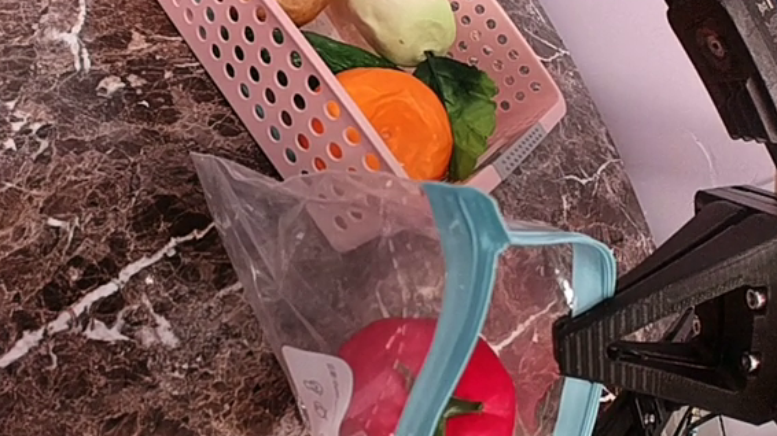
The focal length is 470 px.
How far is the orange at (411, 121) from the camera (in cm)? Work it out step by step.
Real span ≈ 6.5 cm
Edges: (373, 69), (446, 168)
Span in the image = √((446 − 373)² + (168 − 69)²) = 123 px
Depth = focal length × real span / span in the image = 470 × 6.5 / 123 = 24.8 cm
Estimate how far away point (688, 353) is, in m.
0.14
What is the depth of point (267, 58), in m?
0.21
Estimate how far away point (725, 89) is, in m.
0.11
